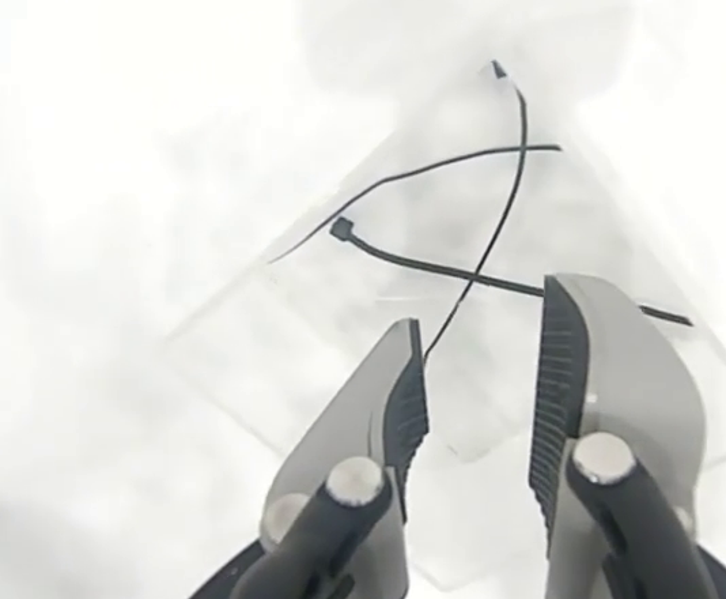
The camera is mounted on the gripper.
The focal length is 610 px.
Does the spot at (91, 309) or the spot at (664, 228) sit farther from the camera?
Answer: The spot at (91, 309).
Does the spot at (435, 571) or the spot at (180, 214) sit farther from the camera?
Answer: The spot at (435, 571).
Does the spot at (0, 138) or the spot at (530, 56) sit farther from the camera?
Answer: The spot at (0, 138).
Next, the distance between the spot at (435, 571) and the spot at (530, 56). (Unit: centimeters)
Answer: 17.1 cm.
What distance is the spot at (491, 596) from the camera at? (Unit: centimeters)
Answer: 21.1 cm.
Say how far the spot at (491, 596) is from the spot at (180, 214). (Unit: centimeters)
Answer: 16.5 cm.
